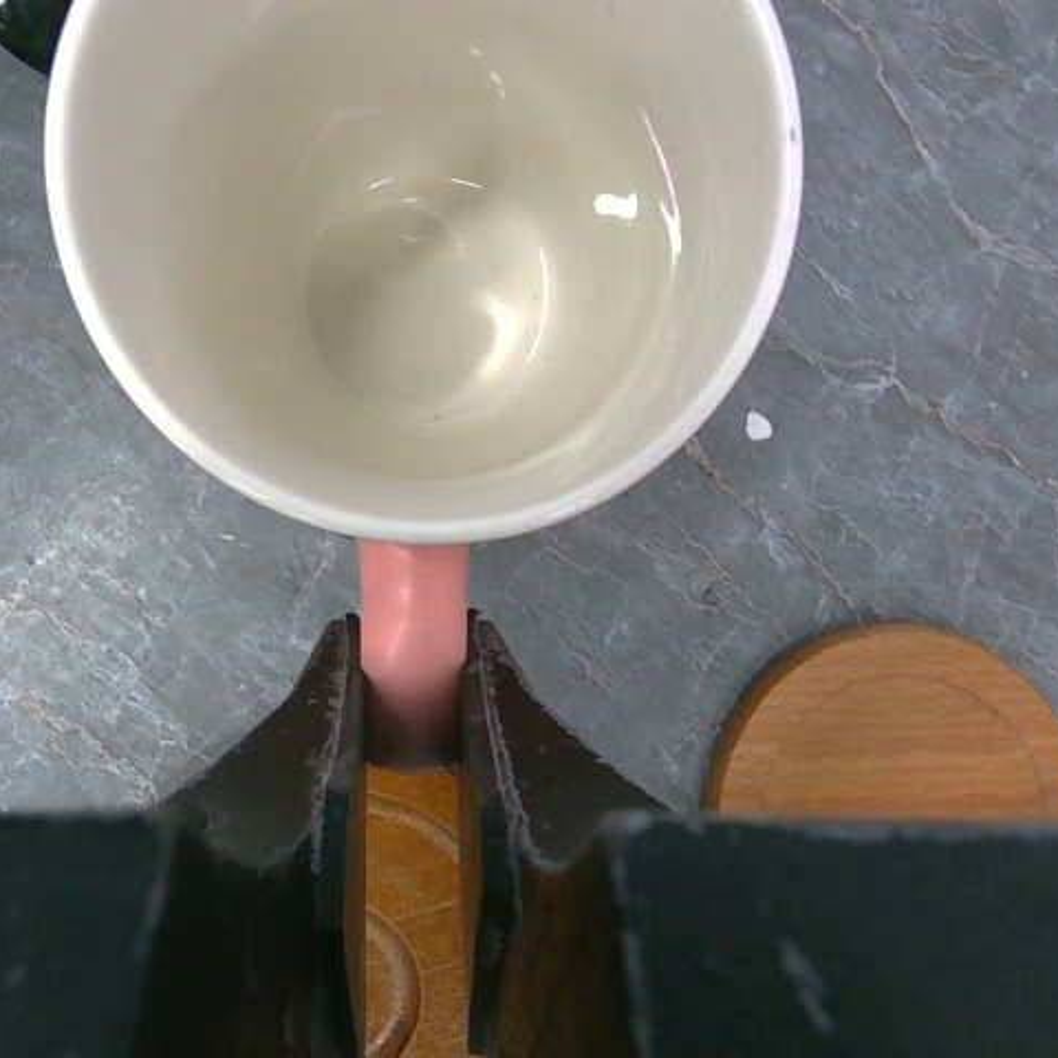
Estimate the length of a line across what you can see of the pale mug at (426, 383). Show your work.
Physical size ~ 6.4 cm
Edge pixels: (122, 383), (732, 383)
Apparent size = 732 - 122 = 610 px
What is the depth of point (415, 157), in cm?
14.5
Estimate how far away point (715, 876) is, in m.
0.033
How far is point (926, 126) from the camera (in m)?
0.237
